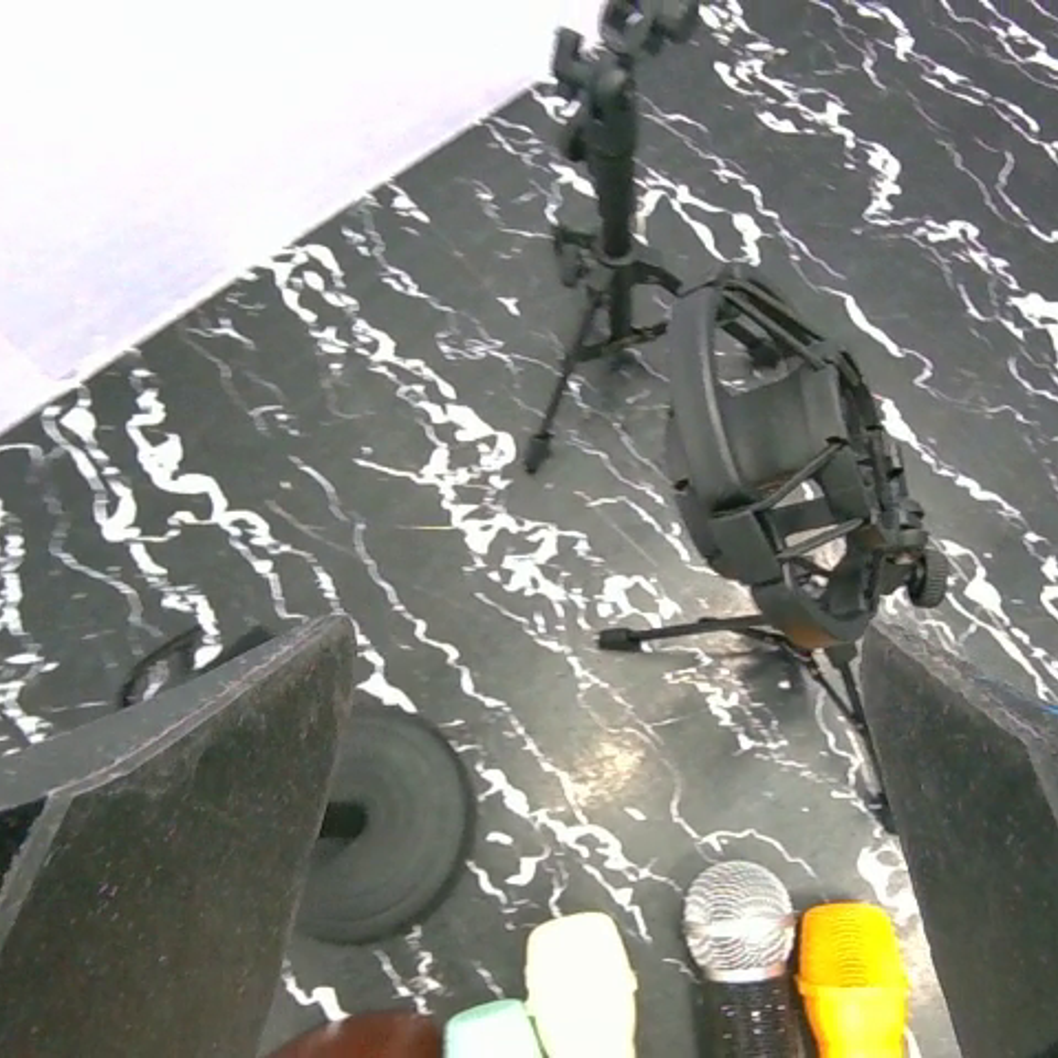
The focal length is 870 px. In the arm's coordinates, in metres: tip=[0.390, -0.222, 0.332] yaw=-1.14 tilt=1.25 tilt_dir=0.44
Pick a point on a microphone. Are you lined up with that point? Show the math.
Microphone: at (739, 924)
Spot straight below the gripper: (621, 796)
Error right in the picture: about 0.052 m
Error up in the picture: about -0.058 m
Picture right, in the arm's axes = (cos(yaw), sin(yaw)) = (cos(-1.14), sin(-1.14)) = (0.418, -0.909)
Picture up, in the arm's axes = (-sin(yaw), cos(yaw)) = (0.909, 0.418)
Move = error right * picture right + error up * picture up = 0.052 * (0.418, -0.909) + (-0.058) * (0.909, 0.418) = (-0.031, -0.072) m
New position = tip + move = (0.390, -0.222) + (-0.031, -0.072) = (0.359, -0.294) m
Distance to move = sqrt((-0.031)^2 + (-0.072)^2) = 0.078 m
Lined up (within 0.02 m)? 0.078 >= 0.02, so no
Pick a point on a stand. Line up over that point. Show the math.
Stand: at (607, 265)
Spot straight below the gripper: (621, 796)
Error right in the picture: about -0.008 m
Error up in the picture: about 0.246 m
Picture right, in the arm's axes = (cos(yaw), sin(yaw)) = (cos(-1.14), sin(-1.14)) = (0.418, -0.909)
Picture up, in the arm's axes = (-sin(yaw), cos(yaw)) = (0.909, 0.418)
Move = error right * picture right + error up * picture up = -0.008 * (0.418, -0.909) + 0.246 * (0.909, 0.418) = (0.220, 0.110) m
New position = tip + move = (0.390, -0.222) + (0.220, 0.110) = (0.610, -0.112) m
Distance to move = sqrt(0.220^2 + 0.110^2) = 0.246 m
Lined up to begin with (within 0.02 m)? 0.246 >= 0.02, so no
